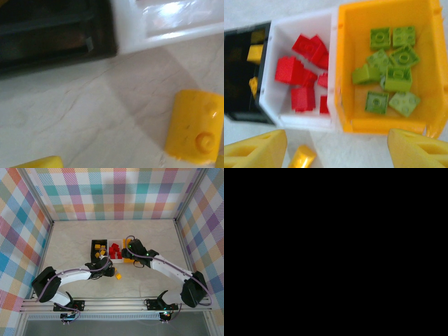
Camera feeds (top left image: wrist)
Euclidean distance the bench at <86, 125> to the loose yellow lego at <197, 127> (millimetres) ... 77
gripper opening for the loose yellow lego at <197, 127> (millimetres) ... 35
